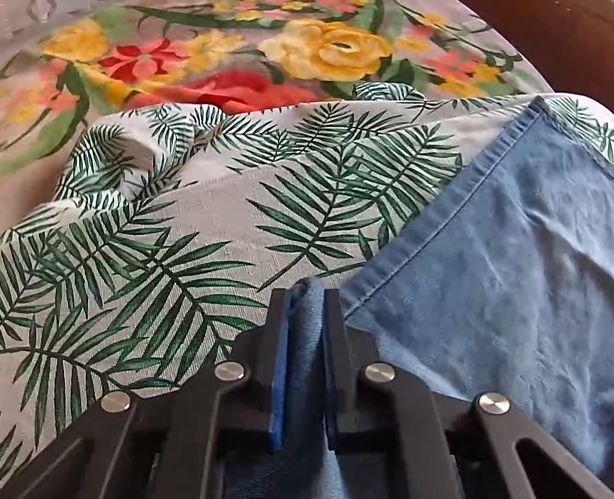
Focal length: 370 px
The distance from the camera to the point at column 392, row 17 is 86cm.
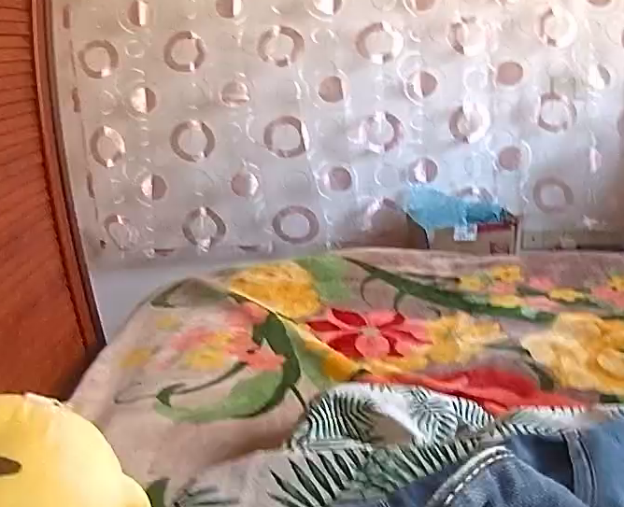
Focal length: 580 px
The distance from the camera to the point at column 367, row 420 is 64cm.
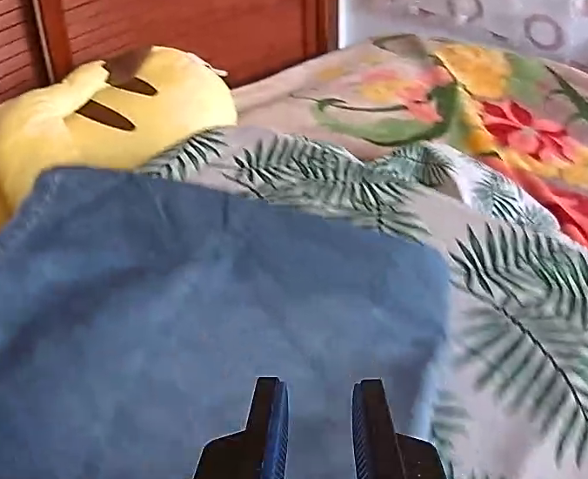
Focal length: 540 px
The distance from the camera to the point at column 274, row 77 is 111cm.
